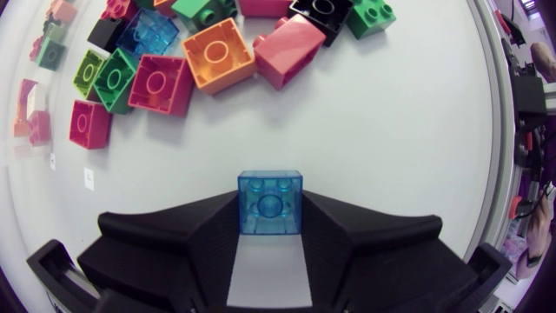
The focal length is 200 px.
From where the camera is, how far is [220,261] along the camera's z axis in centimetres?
6.6

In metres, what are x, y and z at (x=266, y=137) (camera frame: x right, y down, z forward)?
(-0.002, -0.002, 0.115)

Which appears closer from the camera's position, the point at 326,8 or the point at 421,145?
the point at 326,8

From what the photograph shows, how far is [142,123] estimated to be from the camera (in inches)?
4.49

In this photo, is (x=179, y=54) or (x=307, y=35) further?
(x=179, y=54)

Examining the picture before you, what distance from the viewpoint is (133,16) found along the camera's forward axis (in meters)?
0.104

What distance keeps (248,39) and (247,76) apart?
28mm

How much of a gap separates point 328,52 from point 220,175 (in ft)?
0.340

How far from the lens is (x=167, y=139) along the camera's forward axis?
0.376ft

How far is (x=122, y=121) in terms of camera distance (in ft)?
0.373

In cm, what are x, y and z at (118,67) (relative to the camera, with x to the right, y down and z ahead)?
(-10.3, -5.1, 9.8)

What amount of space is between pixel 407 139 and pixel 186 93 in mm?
149

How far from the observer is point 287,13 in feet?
0.322

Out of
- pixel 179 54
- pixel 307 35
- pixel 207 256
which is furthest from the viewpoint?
pixel 179 54

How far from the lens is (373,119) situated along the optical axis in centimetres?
11.6

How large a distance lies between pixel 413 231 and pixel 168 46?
155mm

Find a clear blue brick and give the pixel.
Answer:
[270, 202]

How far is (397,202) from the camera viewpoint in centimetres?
11.7
